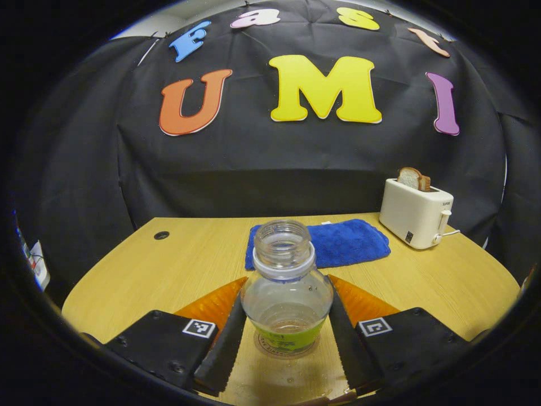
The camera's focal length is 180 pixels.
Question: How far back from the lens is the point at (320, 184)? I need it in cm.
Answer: 50.4 cm.

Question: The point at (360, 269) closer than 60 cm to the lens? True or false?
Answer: True.

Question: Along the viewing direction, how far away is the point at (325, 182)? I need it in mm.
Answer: 500 mm.

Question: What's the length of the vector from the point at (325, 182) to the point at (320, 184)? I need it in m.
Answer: 0.014 m.

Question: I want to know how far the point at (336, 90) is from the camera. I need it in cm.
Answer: 39.8 cm.

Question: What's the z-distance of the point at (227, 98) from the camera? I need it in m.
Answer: 0.454 m.

